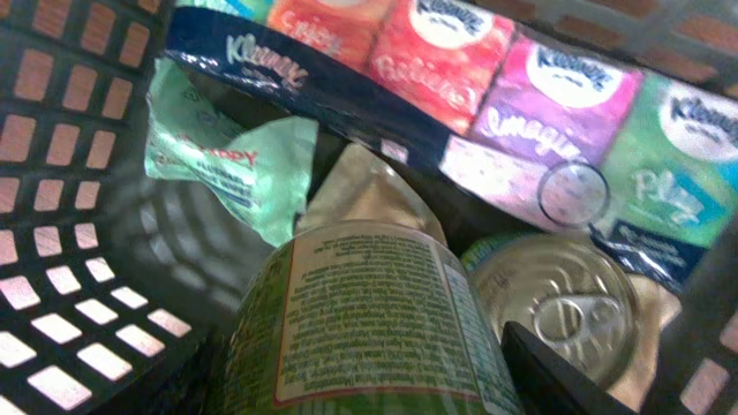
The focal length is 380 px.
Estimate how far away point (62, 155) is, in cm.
22.0
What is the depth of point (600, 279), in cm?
15.1
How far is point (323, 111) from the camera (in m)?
0.18
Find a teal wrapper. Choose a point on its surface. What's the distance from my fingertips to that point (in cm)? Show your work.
Where the fingertips would meet: pixel (364, 343), depth ≈ 9.5 cm
Teal wrapper: pixel (251, 165), depth ≈ 18.3 cm
Forward = object depth − fingertip depth = 18.3 − 9.5 = 8.8 cm
Right of the fingertips ≈ -5.6 cm
Down from the fingertips ≈ -5.5 cm
Total distance = √(forward² + right² + down²) = √(8.8² + (-5.6)² + (-5.5)²) = 11.8 cm
